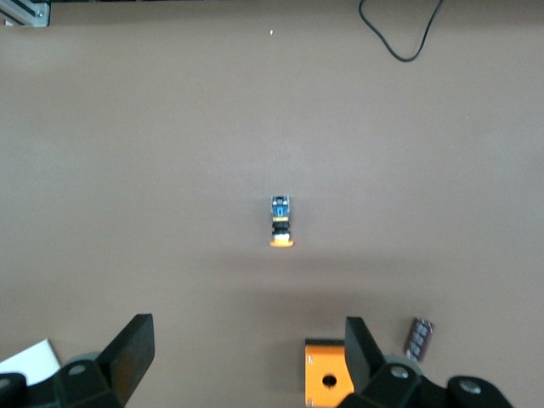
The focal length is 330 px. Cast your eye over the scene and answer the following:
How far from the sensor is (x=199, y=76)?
562mm

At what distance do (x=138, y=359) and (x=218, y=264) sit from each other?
435 millimetres

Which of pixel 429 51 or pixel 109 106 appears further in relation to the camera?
pixel 109 106

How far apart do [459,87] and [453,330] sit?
0.396m

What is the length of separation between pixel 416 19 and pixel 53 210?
706mm

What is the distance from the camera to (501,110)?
523 millimetres

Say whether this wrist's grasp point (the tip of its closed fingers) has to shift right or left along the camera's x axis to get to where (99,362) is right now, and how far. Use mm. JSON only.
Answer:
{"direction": "left", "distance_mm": 50}

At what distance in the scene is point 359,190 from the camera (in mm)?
543

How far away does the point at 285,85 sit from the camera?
21.67 inches

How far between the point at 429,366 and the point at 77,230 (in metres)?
0.649

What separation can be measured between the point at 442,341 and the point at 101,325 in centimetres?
58.7

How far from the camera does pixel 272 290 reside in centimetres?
55.7

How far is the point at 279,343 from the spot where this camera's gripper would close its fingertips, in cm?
43.1

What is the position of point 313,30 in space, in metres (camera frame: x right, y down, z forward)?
(0.065, -0.292, 0.545)

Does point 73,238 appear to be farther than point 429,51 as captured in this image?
Yes

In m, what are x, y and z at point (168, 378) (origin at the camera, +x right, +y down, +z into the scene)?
(-0.186, 0.306, 0.575)

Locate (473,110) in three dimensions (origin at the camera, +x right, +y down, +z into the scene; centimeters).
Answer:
(32.2, -15.4, 52.6)

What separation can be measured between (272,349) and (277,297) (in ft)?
0.300

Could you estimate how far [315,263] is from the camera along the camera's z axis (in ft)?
1.807

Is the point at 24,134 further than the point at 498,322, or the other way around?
the point at 24,134

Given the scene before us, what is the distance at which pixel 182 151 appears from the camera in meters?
0.567

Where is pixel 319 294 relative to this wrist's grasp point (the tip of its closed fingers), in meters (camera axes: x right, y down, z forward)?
(0.086, 0.090, 0.387)

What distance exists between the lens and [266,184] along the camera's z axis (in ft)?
1.823

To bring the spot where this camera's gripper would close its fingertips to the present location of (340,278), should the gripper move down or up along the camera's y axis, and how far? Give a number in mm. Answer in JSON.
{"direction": "down", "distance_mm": 62}

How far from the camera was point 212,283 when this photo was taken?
56.6cm
